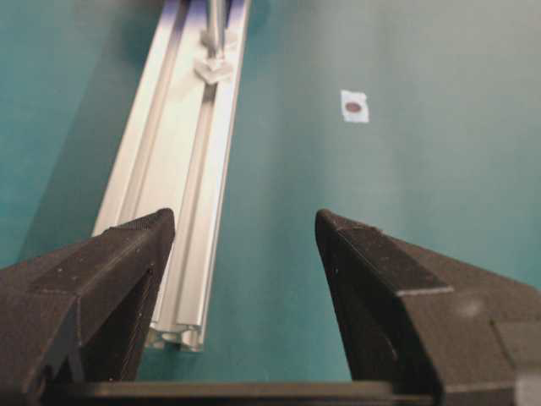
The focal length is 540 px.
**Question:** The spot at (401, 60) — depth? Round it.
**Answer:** The estimated depth of the spot at (401, 60) from the camera is 41 cm.

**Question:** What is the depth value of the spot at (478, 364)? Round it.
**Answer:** The spot at (478, 364) appears at a camera distance of 8 cm.

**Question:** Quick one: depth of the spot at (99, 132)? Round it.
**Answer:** The scene depth at the spot at (99, 132) is 35 cm.

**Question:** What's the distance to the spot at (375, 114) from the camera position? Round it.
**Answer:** In camera coordinates, the spot at (375, 114) has a depth of 37 cm.

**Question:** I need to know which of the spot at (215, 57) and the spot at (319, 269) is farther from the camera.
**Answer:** Looking at the spot at (215, 57) and the spot at (319, 269), the one further back is the spot at (215, 57).

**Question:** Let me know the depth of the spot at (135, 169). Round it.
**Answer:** In this image, the depth of the spot at (135, 169) is roughly 30 cm.

